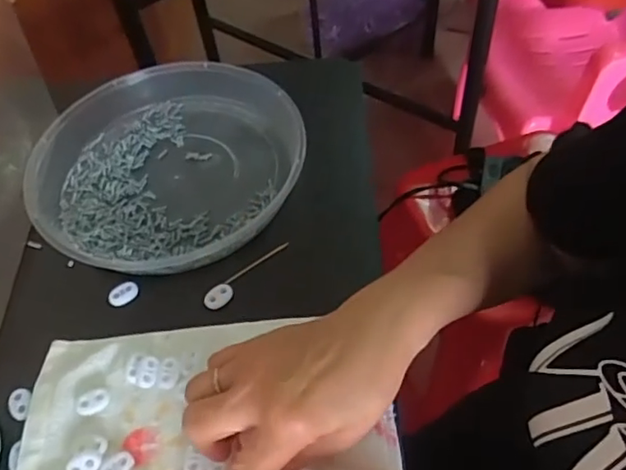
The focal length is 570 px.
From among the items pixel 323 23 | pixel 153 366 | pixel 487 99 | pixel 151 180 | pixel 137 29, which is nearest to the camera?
pixel 153 366

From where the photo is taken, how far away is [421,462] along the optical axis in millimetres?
506

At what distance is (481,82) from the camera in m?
1.237

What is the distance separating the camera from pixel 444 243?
40.6 centimetres

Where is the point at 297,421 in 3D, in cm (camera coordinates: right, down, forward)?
(-0.8, 9.5, 29.0)

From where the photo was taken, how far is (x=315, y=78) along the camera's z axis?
1.656m

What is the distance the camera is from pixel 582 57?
4.380 feet

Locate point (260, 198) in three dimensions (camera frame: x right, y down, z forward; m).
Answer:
(-0.045, -0.031, 0.485)

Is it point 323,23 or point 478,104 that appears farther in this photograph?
point 323,23

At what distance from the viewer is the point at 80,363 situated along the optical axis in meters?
0.402

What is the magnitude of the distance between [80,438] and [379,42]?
64.43 inches

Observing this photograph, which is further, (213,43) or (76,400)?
(213,43)

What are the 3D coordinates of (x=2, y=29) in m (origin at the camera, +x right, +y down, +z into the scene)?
(-0.269, -0.177, 0.489)

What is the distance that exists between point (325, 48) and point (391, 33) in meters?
0.226

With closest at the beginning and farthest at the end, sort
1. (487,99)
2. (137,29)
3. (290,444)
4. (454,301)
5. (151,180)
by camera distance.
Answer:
(290,444) → (454,301) → (151,180) → (137,29) → (487,99)

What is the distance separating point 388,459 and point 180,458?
0.133 meters

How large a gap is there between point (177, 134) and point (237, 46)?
124.6cm

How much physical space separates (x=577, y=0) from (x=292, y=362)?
65.30 inches

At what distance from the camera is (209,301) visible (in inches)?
16.90

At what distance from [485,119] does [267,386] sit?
3.681ft

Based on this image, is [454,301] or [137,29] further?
[137,29]

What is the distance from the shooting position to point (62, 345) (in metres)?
0.417

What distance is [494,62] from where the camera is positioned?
1.221 metres
